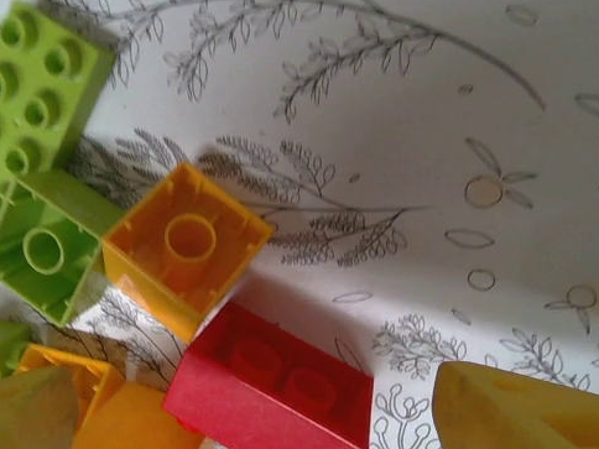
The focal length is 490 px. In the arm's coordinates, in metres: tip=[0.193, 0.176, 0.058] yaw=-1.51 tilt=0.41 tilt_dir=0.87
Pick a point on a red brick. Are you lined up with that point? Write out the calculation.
Red brick: pixel (275, 393)
Going straight down, the gripper lands at: (302, 302)
Offset right in the image ≈ -0.001 m
Offset up in the image ≈ -0.012 m
Image right, in the arm's axes = (cos(yaw), sin(yaw)) = (cos(-1.51), sin(-1.51)) = (0.061, -0.998)
Image up, in the arm's axes = (-sin(yaw), cos(yaw)) = (0.998, 0.061)
Move = offset right · image right + offset up · image up = -0.001 · (0.061, -0.998) + (-0.012) · (0.998, 0.061) = (-0.012, 0.000) m
Goal = tip + move = (0.193, 0.176) + (-0.012, 0.000) = (0.181, 0.176) m
Length of the move = √((-0.012)² + 0.000²) = 0.012 m
Lined up (within 0.02 m)? 0.012 < 0.02, so yes
